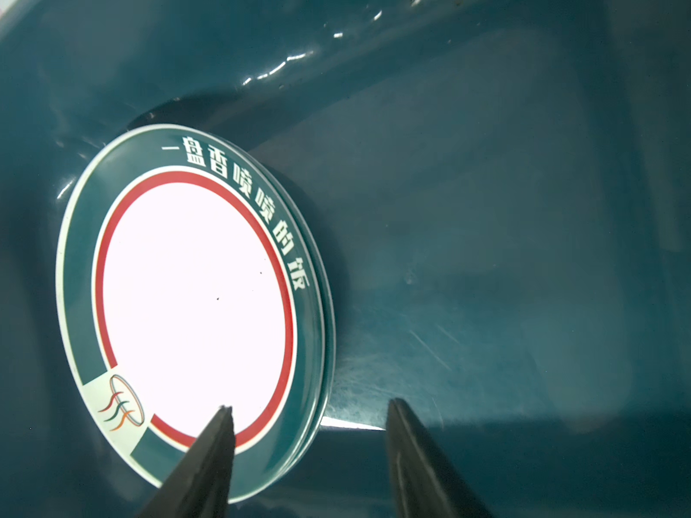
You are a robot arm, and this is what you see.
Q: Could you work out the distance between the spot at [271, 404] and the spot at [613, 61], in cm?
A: I get 18 centimetres.
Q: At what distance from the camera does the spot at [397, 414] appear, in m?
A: 0.09 metres from the camera.
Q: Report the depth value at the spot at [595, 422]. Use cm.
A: Somewhere near 12 centimetres.
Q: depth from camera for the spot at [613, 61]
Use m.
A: 0.11 metres, roughly.
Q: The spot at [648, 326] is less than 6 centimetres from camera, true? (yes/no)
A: No
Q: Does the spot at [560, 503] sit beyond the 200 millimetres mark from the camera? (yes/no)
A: No
